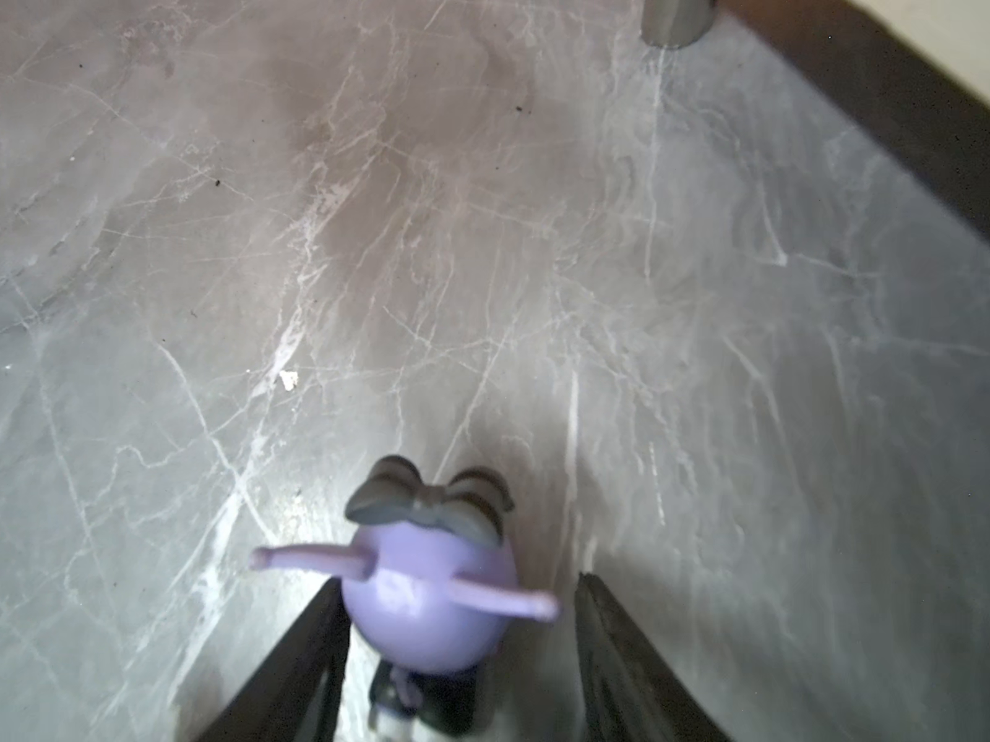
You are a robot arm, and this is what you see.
(1) What's the distance to the purple imp at pixel 427,610 from the camera position? Tell me briefly.
Solution: The purple imp at pixel 427,610 sits about 7.4cm away.
(2) How far laterally do the gripper fingers have to travel to be aligned with the purple imp at pixel 427,610? Tell me briefly.
Solution: My estimate is 0.5cm to the left.
